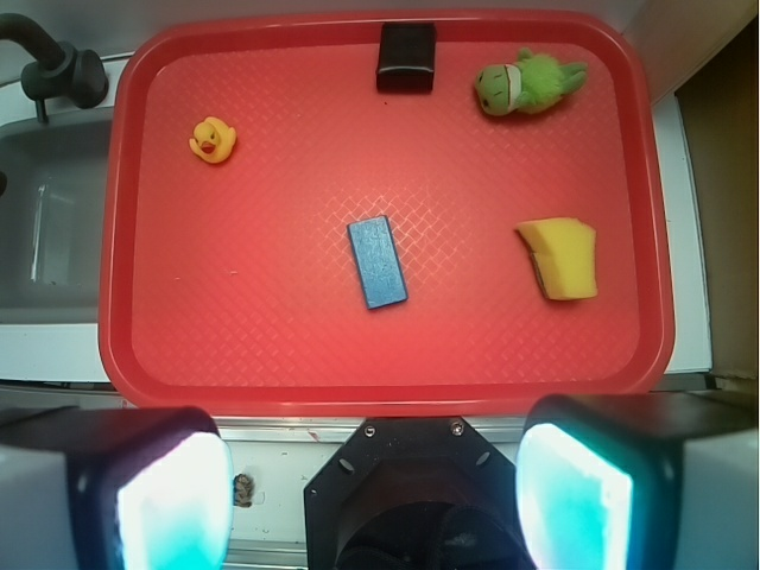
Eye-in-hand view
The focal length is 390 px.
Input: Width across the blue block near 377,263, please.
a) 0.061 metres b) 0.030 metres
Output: b
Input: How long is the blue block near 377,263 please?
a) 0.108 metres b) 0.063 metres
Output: b
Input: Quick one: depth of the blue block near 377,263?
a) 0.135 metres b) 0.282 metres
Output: b
